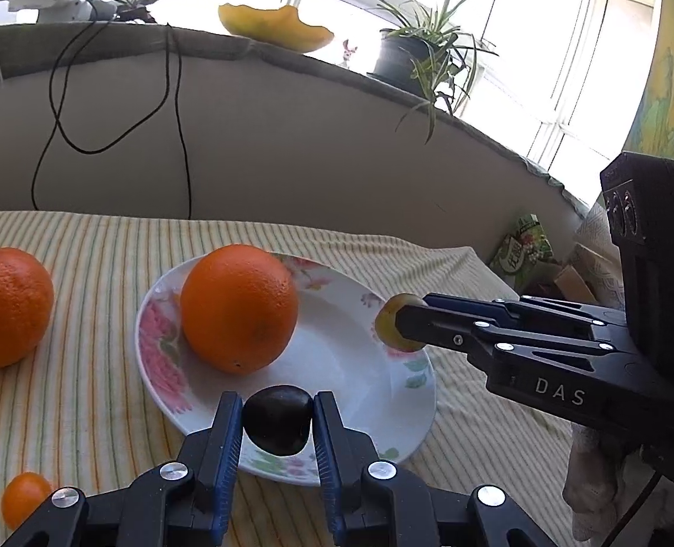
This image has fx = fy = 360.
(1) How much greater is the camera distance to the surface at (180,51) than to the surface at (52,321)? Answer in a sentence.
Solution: With the surface at (52,321) set to zero depth, the surface at (180,51) sits at 20.0 cm.
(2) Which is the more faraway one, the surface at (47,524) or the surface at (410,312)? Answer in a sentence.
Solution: When the surface at (47,524) and the surface at (410,312) are compared by camera distance, the farther is the surface at (410,312).
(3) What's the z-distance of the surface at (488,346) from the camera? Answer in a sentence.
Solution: The distance between the lens and the surface at (488,346) is 13.3 cm.
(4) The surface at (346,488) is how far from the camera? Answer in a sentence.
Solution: Measured from the camera, the surface at (346,488) is 6.9 cm away.
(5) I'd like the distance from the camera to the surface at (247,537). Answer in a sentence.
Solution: Looking through the camera, the surface at (247,537) is about 12.1 cm away.
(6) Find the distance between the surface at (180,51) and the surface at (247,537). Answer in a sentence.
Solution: The distance of the surface at (180,51) from the surface at (247,537) is about 50.0 cm.
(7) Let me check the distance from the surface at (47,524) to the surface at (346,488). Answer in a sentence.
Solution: In the real scene, the surface at (47,524) and the surface at (346,488) are separated by 6.5 cm, point to point.
